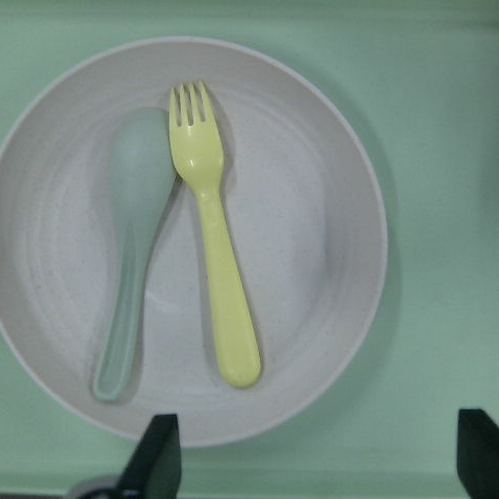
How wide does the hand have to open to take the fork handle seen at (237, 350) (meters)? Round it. 0.02m
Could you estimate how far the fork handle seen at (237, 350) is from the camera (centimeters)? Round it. 26cm
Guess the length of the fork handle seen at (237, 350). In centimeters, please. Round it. 11cm
